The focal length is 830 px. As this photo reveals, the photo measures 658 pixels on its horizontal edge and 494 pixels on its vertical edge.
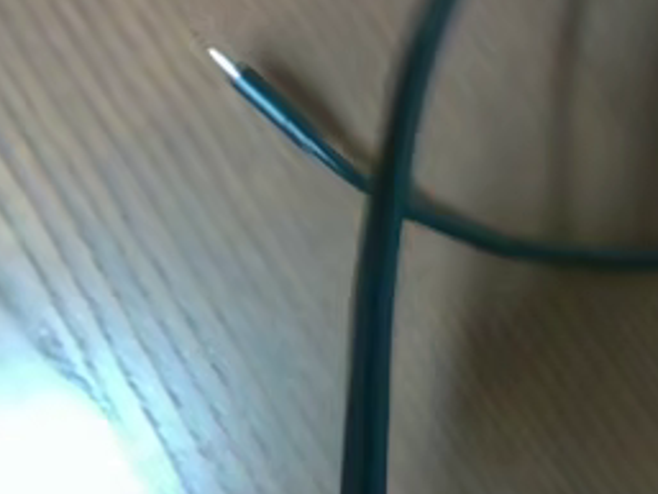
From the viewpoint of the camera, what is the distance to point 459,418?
21.3 centimetres

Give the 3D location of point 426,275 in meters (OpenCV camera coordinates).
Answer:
(0.025, 0.007, 0.215)

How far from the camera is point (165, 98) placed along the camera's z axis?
21.8 cm

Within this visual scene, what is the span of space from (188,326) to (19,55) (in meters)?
0.083

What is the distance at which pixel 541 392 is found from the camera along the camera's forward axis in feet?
0.701

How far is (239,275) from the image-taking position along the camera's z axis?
21.5 centimetres

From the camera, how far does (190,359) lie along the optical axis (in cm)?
21.4

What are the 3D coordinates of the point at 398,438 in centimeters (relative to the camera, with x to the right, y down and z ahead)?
(1.8, 4.9, 21.3)

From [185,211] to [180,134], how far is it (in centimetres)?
2.0

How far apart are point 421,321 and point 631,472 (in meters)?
0.068

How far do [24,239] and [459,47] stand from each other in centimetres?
12.3

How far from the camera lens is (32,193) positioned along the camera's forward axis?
216 millimetres

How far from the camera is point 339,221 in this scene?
21.6 cm

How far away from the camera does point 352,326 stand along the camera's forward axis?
21.4 cm

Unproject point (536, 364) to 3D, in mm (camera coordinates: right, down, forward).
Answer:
(54, 31, 214)

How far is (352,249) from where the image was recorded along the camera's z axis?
0.708 feet

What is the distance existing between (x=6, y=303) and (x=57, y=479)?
47mm

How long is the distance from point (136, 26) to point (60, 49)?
0.068 ft
